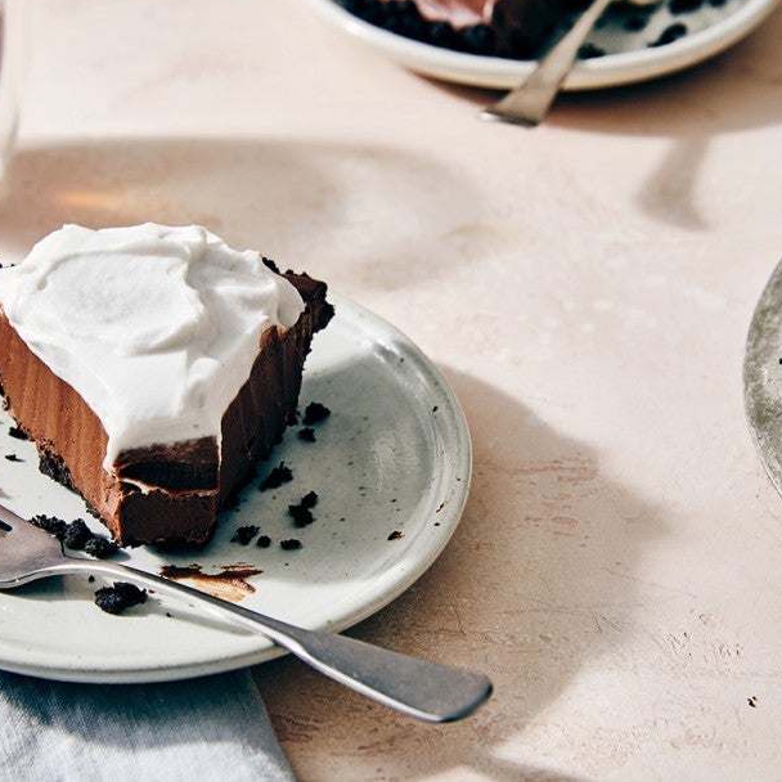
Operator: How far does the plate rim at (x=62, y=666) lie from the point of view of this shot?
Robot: about 53.9 centimetres
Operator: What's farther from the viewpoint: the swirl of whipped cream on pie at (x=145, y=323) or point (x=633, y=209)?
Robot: point (x=633, y=209)
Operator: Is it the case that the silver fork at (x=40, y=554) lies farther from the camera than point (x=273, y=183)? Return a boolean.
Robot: false
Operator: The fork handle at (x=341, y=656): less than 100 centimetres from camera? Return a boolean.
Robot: true
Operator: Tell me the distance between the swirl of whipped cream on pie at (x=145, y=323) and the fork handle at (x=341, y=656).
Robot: about 12.2 centimetres
